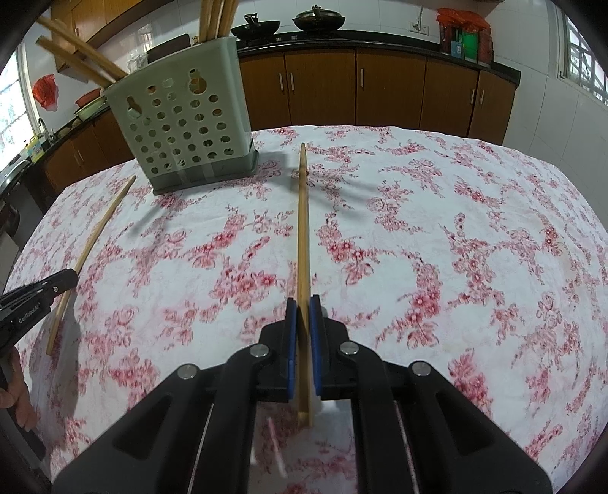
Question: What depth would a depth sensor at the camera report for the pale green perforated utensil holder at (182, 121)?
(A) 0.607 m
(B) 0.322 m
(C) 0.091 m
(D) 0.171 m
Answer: D

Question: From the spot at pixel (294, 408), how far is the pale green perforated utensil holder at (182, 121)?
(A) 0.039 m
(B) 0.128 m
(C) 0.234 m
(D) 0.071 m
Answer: C

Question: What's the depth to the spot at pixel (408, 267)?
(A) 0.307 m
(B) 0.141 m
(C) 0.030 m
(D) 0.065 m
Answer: B

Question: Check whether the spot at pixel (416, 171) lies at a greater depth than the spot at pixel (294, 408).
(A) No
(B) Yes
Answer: B

